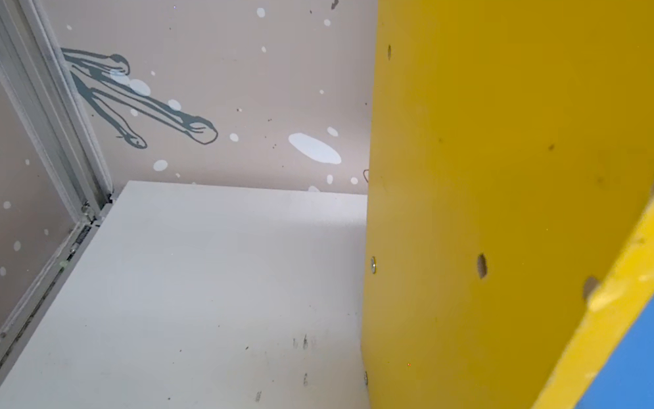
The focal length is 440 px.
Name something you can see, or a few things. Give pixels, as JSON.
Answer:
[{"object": "yellow side panel", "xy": [467, 148]}]

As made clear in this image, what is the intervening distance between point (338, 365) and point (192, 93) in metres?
0.33

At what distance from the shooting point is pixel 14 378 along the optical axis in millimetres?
407

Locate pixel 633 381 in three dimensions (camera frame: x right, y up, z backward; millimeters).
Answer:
(173, -93, -215)

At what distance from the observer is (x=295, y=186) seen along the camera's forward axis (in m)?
0.60

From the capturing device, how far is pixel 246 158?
23.22 inches

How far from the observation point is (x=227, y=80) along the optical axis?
1.760 feet

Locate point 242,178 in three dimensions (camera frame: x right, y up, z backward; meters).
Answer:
(-0.100, 0.028, -0.606)

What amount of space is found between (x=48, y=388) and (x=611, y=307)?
1.464 feet

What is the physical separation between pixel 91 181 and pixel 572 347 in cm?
61.2

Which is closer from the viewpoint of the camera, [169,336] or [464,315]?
[464,315]

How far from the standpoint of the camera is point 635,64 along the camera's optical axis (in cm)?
5.8

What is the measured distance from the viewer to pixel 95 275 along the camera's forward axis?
19.35 inches

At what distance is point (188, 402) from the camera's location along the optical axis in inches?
14.94

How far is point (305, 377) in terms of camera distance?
15.29 inches

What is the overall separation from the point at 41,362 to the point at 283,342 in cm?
19.8

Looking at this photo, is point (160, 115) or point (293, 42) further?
point (160, 115)

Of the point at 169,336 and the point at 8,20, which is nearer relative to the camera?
the point at 169,336
